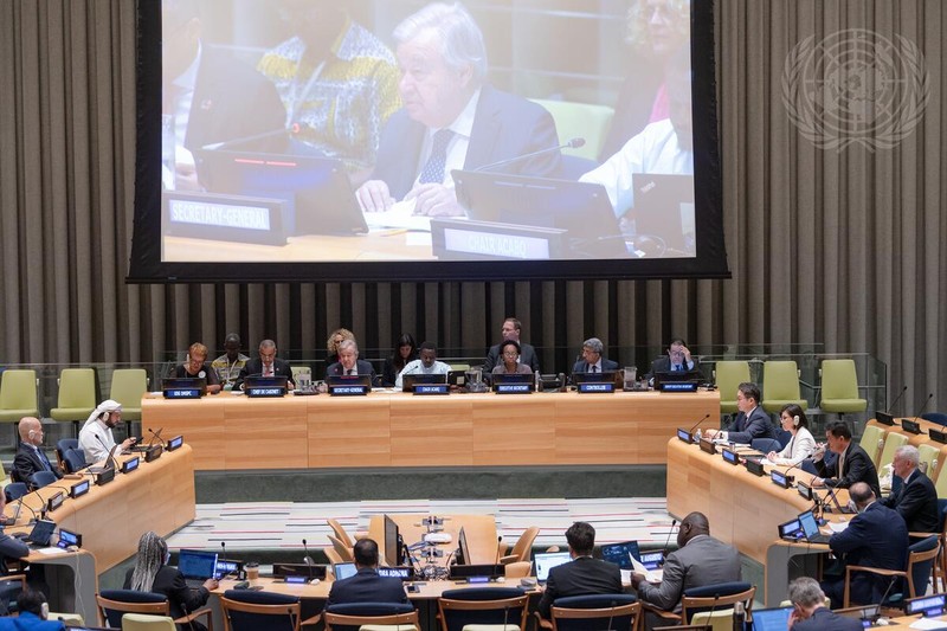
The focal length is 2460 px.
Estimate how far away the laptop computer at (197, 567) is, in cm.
1492.2
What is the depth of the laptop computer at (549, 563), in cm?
1450.8
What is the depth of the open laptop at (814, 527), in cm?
1539.8
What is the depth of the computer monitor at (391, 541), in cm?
1549.2
